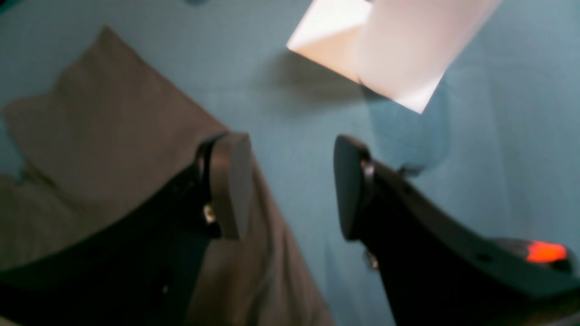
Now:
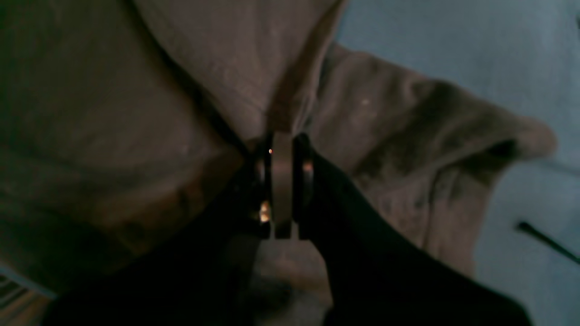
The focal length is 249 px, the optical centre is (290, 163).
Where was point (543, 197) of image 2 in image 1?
out of view
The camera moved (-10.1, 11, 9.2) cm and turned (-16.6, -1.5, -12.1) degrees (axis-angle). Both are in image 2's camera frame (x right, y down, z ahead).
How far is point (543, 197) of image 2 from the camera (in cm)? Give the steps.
In image 1: out of view, so can't triangulate
Depth ≈ 14.2 cm
